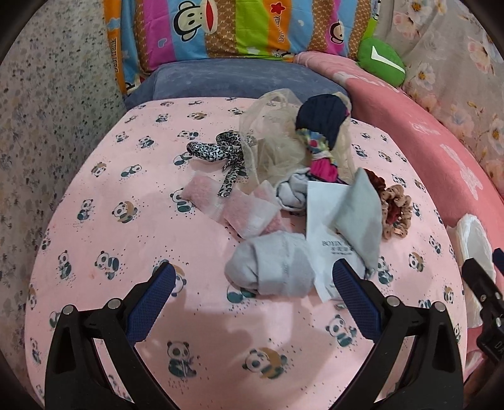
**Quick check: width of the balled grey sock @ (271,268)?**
6.6cm.

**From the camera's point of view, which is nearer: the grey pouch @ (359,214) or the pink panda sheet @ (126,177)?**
The grey pouch.

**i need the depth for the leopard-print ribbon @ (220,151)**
22.5cm.

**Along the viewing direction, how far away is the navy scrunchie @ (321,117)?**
17.8cm.

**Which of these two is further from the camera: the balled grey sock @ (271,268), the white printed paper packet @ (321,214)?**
The white printed paper packet.

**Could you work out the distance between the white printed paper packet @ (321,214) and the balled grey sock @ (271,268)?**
6.7cm.

